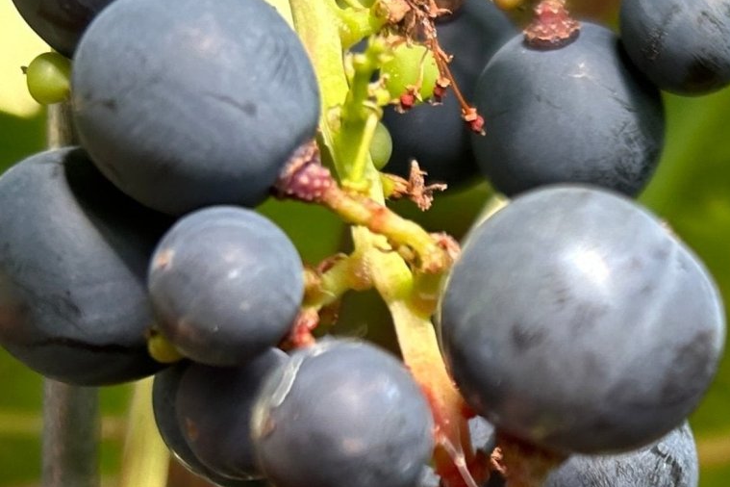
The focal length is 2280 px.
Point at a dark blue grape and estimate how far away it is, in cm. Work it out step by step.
Position in the image: (581, 321)
Opposite edges: (454, 269), (712, 376)
Apparent span = √((712 − 454)² + (376 − 269)²) = 279 px
Actual span ≈ 1.6 cm
Distance from the camera = focal length × actual span / apparent span = 2280 × 1.6 / 279 = 13.1 cm
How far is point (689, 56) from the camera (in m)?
0.153
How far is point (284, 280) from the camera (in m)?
0.131
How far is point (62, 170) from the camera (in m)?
0.140
